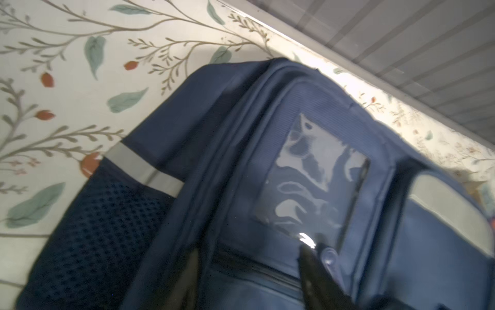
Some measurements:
How far to the side of the end effector does the navy-blue fabric backpack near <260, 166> lie? Use a full sentence.
Answer: The TCP must translate sideways to align with the navy-blue fabric backpack, by 0.9 centimetres to the right.
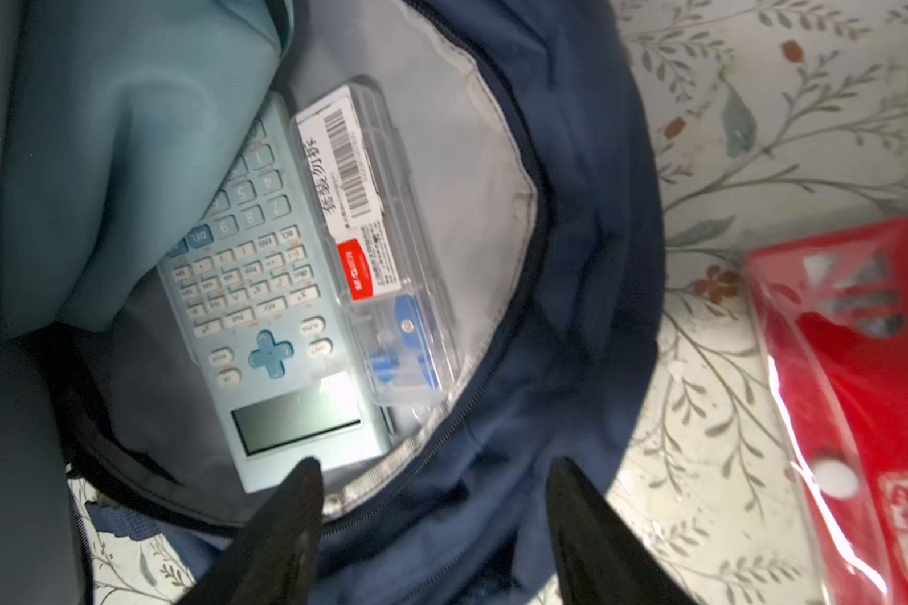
How far to the side of the end effector does the red pack lie? Use a full sentence.
Answer: The TCP must translate sideways to align with the red pack, by 16.5 centimetres to the right.
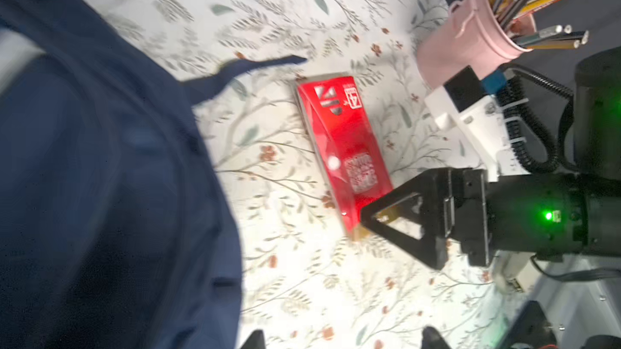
How far to the side of the end effector does the navy fabric near <85, 253> lie? Use a full sentence.
Answer: The TCP must translate sideways to align with the navy fabric near <85, 253>, by 9.5 centimetres to the left.
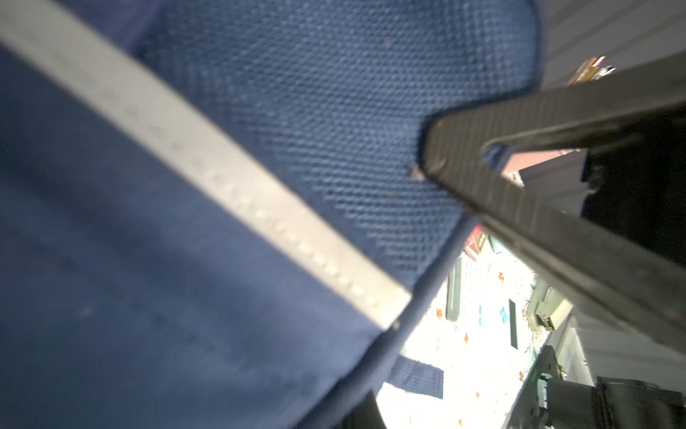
How far to the side of the end effector does the navy fabric near <413, 376> lie? Use a full sentence.
Answer: The TCP must translate sideways to align with the navy fabric near <413, 376>, by 6.6 centimetres to the right.
